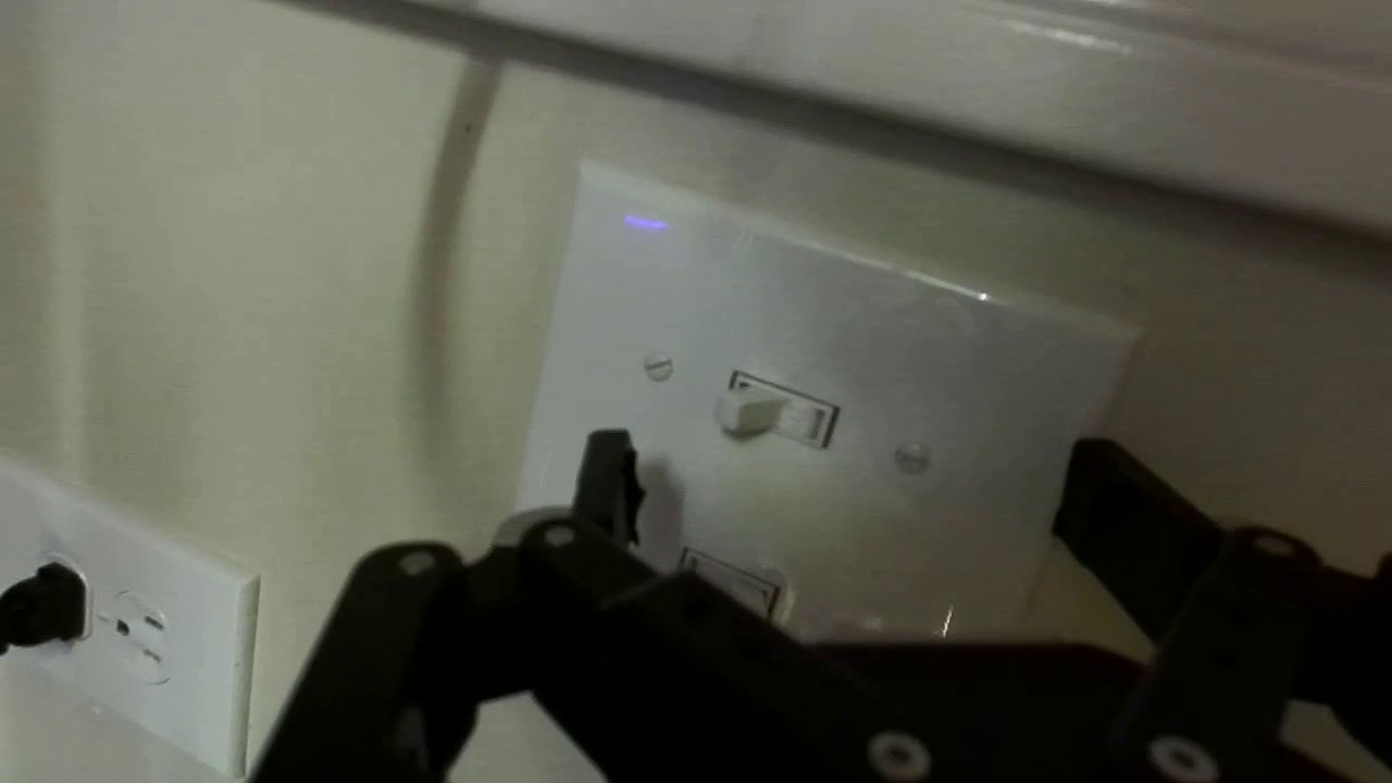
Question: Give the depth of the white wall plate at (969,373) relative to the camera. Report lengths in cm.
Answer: Approx. 16.2 cm.

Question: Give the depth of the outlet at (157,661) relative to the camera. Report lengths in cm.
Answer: Approx. 27.2 cm.

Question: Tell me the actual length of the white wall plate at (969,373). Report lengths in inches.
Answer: Approx. 4.7 in.

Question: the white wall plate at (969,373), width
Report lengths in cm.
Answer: Approx. 7.5 cm.

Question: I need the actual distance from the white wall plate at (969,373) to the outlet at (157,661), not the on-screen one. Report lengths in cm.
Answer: Approx. 28.1 cm.

